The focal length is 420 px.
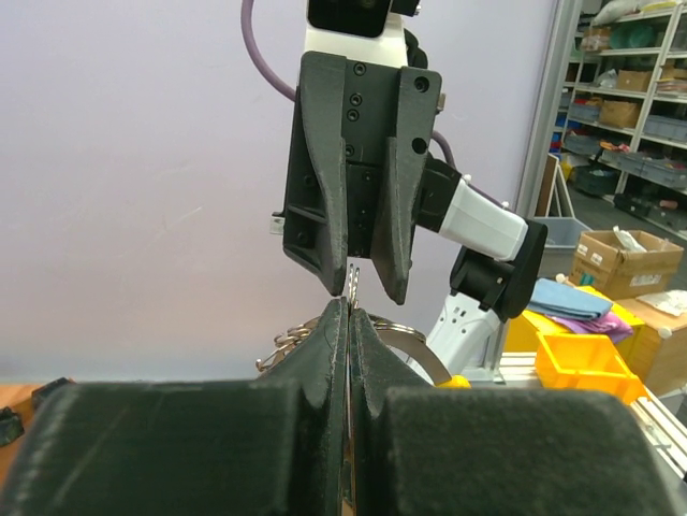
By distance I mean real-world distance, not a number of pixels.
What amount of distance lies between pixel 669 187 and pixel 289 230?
5.12 meters

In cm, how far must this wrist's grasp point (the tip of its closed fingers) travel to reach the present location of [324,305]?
66.5

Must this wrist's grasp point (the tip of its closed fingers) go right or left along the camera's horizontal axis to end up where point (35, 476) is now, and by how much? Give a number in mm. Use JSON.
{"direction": "left", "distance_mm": 22}

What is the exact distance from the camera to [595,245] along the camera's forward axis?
1501 millimetres

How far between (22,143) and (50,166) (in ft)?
0.16

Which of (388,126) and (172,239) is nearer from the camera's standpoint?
(388,126)

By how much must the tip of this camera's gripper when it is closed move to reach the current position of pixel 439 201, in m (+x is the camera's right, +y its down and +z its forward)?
(0.074, -0.068, 0.193)

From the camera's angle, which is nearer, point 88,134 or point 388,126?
point 388,126

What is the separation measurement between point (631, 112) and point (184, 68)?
18.116 ft

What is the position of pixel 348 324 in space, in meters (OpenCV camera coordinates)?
(-0.001, 0.018, 0.123)

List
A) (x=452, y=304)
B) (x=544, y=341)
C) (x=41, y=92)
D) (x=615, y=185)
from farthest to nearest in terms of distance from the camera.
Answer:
(x=615, y=185), (x=544, y=341), (x=41, y=92), (x=452, y=304)

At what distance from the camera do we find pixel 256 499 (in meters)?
0.03

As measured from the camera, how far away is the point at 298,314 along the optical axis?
2.669 ft

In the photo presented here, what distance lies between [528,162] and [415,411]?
74.4 cm

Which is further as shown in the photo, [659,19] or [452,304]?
[659,19]

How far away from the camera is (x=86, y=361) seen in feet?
2.71

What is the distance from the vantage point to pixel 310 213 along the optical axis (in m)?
0.21

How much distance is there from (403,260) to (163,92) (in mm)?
622

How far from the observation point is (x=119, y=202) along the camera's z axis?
703 mm

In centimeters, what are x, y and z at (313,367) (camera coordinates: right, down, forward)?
(-0.8, 2.2, 8.8)

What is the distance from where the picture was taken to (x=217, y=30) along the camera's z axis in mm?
610

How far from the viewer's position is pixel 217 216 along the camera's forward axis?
0.72m

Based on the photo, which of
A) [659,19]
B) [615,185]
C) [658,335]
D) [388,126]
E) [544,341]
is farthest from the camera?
[615,185]

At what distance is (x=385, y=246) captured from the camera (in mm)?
185

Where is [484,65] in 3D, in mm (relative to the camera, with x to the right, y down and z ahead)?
(211, -309, 654)

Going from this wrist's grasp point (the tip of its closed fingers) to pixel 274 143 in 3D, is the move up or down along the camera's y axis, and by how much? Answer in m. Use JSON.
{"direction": "up", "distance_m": 0.210}

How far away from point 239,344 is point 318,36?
2.321 ft
